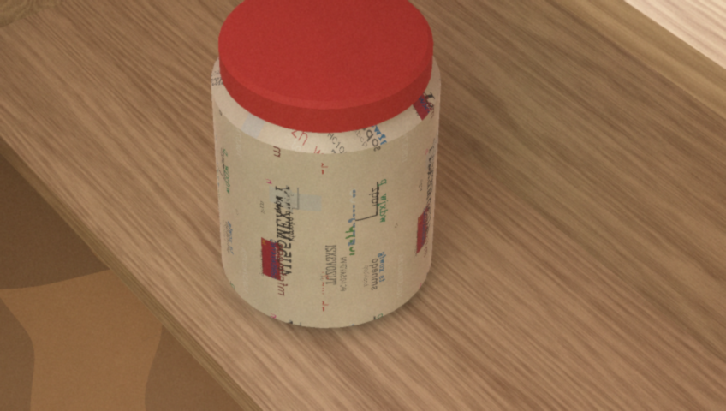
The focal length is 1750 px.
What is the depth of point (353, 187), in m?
0.644
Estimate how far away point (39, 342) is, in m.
0.711
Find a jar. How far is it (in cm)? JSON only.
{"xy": [326, 156], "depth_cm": 63.2}
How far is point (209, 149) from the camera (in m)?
0.780
